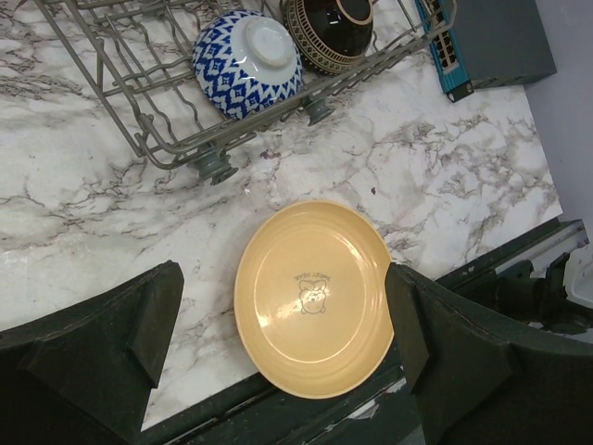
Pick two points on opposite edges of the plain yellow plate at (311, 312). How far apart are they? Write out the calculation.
Physical span ≈ 19.6 cm
Edge pixels: (310, 201), (315, 397)
Span in pixels = √((315 - 310)² + (397 - 201)²) = 196 px
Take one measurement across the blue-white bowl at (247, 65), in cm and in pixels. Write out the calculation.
Physical span ≈ 9.9 cm
Edge pixels: (198, 82), (291, 39)
Span in pixels = √((291 - 198)² + (82 - 39)²) = 102 px
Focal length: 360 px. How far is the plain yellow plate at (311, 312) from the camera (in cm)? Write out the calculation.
Depth = focal length × physical span / span in pixels = 360 × 19.6 / 196 = 36.0 cm
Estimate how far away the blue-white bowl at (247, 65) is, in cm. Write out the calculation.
Depth = focal length × physical span / span in pixels = 360 × 9.9 / 102 = 34.9 cm
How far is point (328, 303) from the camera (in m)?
0.400
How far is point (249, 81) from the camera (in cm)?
33.5
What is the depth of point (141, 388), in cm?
11.3
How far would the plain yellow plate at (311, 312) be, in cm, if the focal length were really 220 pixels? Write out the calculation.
Depth = focal length × physical span / span in pixels = 220 × 19.6 / 196 = 22.0 cm
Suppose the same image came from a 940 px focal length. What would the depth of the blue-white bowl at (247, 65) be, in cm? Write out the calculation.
Depth = focal length × physical span / span in pixels = 940 × 9.9 / 102 = 91.2 cm
